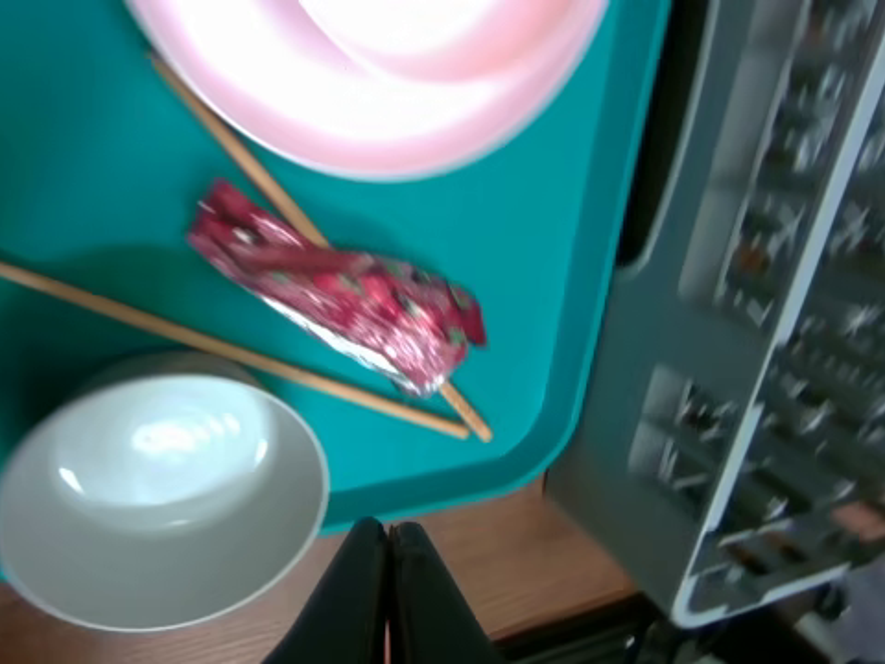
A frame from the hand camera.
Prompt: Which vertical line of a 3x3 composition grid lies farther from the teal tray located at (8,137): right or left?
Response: Right.

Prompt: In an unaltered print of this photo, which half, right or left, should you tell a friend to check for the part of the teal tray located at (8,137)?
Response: Left.

